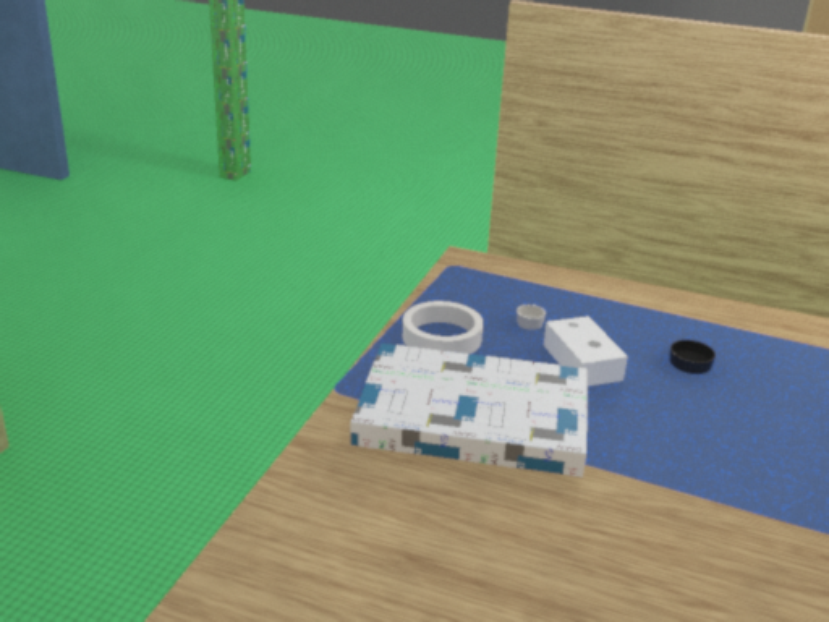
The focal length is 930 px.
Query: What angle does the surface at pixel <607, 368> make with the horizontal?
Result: 89°.
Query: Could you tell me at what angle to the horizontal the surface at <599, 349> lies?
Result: 6°.
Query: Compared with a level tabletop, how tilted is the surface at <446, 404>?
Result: 0°.
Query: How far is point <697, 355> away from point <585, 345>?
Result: 14.9 centimetres.
